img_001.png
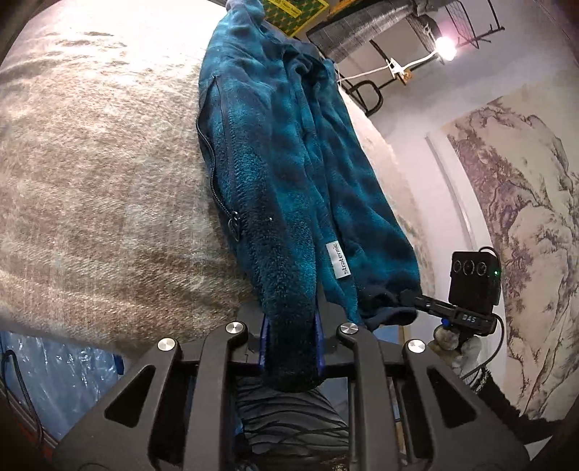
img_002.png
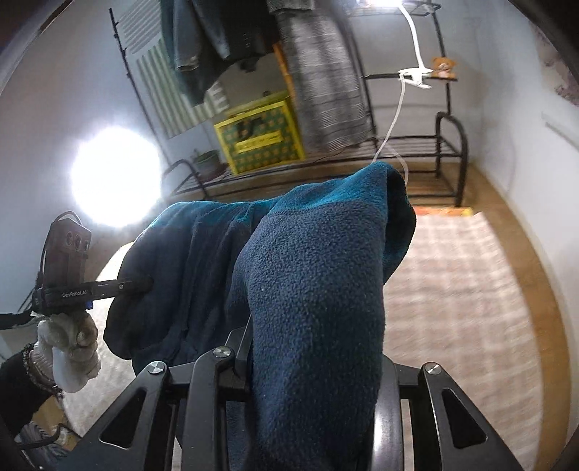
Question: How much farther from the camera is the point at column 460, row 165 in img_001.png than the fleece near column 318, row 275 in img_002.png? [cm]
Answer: 91.9 cm

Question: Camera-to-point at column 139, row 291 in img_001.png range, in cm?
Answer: ~10.6 cm

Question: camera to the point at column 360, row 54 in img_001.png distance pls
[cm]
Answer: ~117.7 cm

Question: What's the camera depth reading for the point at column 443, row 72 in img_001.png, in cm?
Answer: ~108.1 cm

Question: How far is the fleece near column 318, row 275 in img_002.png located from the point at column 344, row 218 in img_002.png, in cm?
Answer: ~2.3 cm

